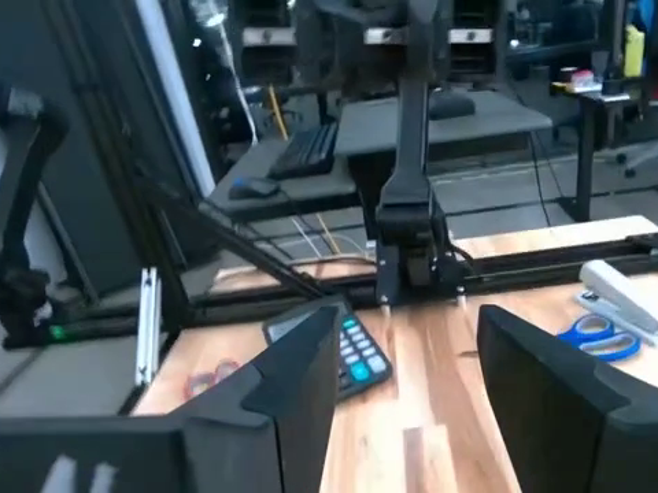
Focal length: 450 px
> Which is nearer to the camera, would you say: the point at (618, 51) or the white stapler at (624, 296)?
The white stapler at (624, 296).
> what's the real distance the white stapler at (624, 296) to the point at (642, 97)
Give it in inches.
78.9 in.
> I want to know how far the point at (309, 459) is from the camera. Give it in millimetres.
76 mm.
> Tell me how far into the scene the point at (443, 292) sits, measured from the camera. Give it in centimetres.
62.0 cm.
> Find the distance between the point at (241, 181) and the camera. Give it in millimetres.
1031 mm.
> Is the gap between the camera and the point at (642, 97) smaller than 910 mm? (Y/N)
N.
